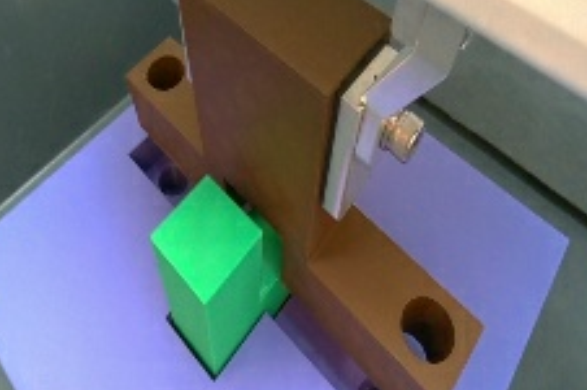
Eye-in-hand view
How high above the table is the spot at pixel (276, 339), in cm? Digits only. 5.3
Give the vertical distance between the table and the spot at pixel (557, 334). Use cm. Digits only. 0.0
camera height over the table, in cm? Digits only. 23.5
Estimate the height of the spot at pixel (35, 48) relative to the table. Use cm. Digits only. 5.5
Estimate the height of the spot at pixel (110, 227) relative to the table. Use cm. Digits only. 5.3
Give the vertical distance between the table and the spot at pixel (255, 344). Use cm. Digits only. 5.3
